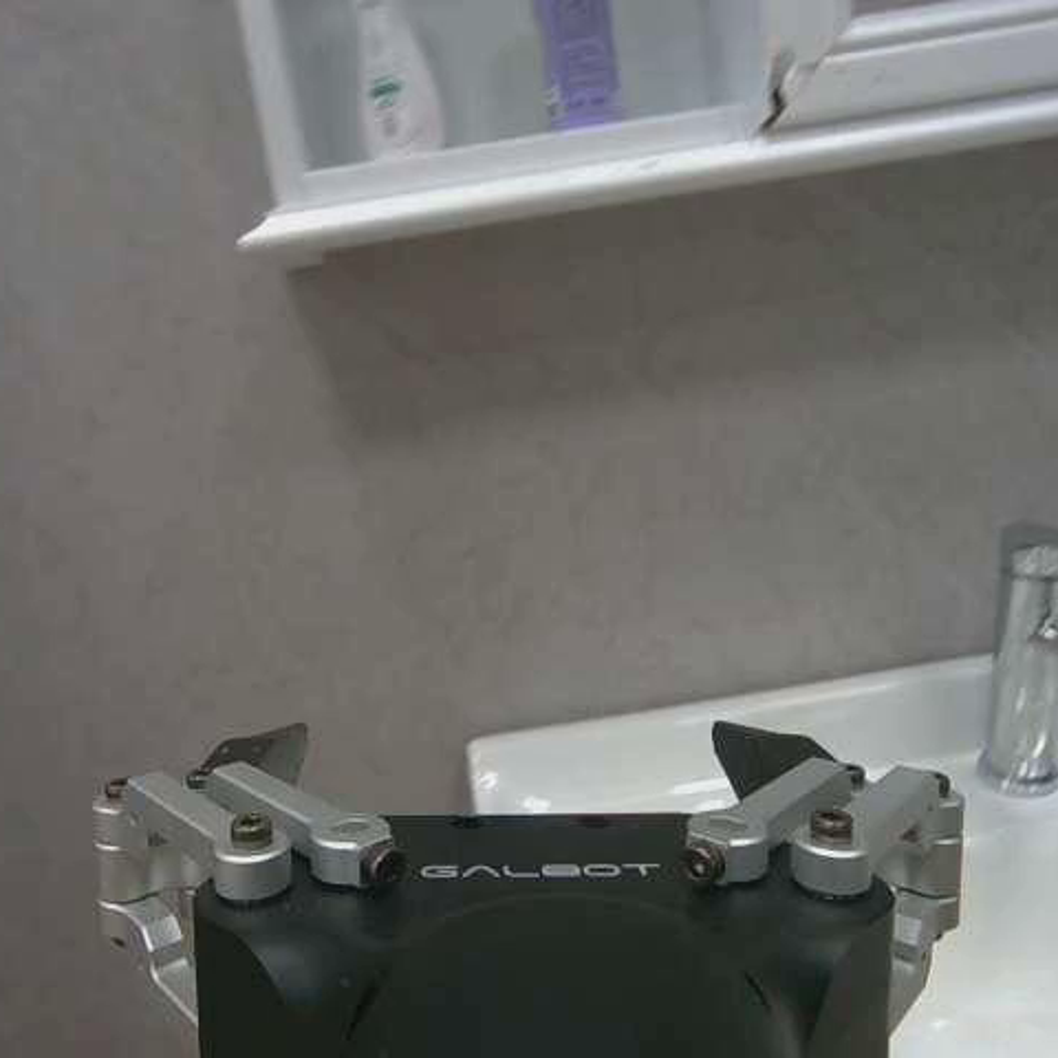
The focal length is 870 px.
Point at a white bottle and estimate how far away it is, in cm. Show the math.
Location: (402, 115)
Endpoints: (360, 80), (433, 75)
Apparent size = √((433 - 360)² + (80 - 75)²) = 73 px
True size ≈ 4.1 cm
Depth = focal length × true size / apparent size = 870 × 4.1 / 73 = 48.9 cm
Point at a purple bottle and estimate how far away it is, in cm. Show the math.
Location: (578, 31)
Endpoints: (547, 65), (617, 56)
Apparent size = √((617 - 547)² + (65 - 56)²) = 71 px
True size ≈ 4.0 cm
Depth = focal length × true size / apparent size = 870 × 4.0 / 71 = 49.0 cm
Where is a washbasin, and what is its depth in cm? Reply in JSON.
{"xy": [1052, 968], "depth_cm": 57.5}
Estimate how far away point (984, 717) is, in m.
0.660
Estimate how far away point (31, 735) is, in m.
0.664
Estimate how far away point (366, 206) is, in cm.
46.7
